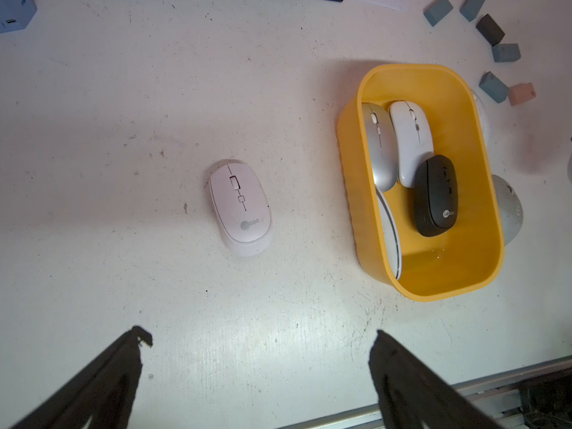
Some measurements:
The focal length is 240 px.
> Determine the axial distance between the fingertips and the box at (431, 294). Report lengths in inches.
~5.0 inches
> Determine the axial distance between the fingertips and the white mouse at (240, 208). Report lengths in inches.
~6.5 inches
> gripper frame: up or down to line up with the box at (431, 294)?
down
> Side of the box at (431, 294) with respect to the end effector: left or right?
right
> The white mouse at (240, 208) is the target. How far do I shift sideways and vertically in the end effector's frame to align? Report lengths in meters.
0.014 meters to the left, 0.024 meters down
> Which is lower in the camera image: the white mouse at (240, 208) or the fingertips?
the fingertips
